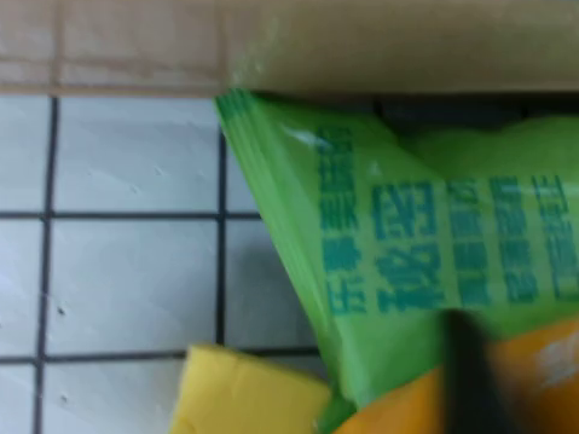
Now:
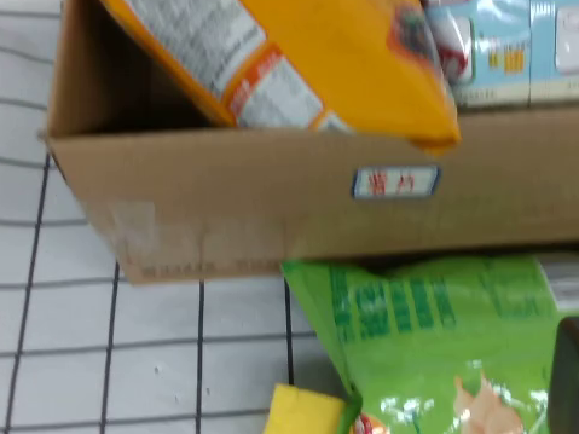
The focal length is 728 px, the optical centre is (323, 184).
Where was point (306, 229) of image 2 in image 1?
[285, 39]
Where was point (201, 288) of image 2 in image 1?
[52, 110]
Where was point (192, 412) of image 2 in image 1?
[29, 353]
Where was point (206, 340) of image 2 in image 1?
[59, 215]
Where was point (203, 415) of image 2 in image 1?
[50, 358]
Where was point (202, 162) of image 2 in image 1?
out of view
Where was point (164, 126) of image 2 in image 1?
out of view
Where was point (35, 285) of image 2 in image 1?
out of view
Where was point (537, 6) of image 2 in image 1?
out of view
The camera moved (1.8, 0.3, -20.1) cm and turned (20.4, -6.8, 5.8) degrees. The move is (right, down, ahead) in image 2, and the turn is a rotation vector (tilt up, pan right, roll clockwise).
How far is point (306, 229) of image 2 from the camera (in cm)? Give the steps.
In image 1: (285, 39)
Lens distortion: small
With the camera's turn undone = (285, 39) rotated by (-20.4, 6.8, -5.8) degrees = (371, 301)
Parallax in y = 301 - 229 = 72 px
Pixels from centre = 301 - 184 = 117 px
Depth = (focal length × move down - pixels from centre × move ahead) / parallax = (728 × 0.3 - 117 × (-20.1)) / 72 = (218.4 - (-2351.7)) / 72 = 2570.1 / 72 = 35.7 cm
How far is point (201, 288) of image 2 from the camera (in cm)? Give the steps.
In image 1: (52, 110)
Lens distortion: small
With the camera's turn undone = (52, 110) rotated by (-20.4, 6.8, -5.8) degrees = (147, 395)
Parallax in y = 395 - 288 = 107 px
Pixels from centre = 395 - 184 = 211 px
Depth = (focal length × move down - pixels from centre × move ahead) / parallax = (728 × 0.3 - 211 × (-20.1)) / 107 = (218.4 - (-4241.1)) / 107 = 4459.5 / 107 = 41.7 cm
